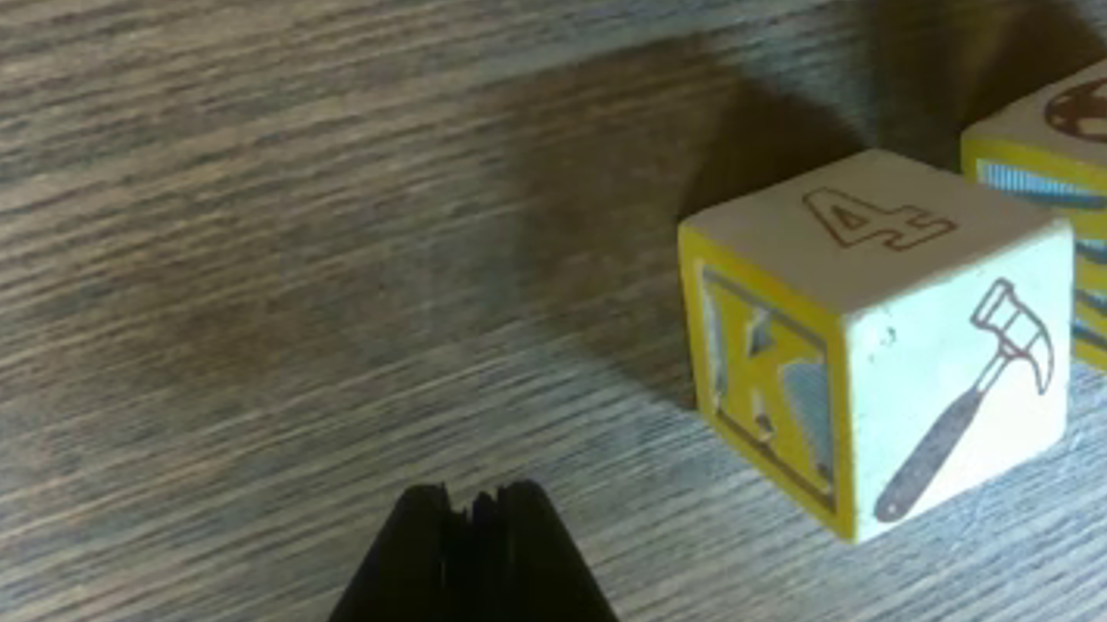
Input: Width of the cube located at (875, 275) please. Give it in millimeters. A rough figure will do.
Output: 44
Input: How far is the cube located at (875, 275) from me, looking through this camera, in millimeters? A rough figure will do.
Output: 102
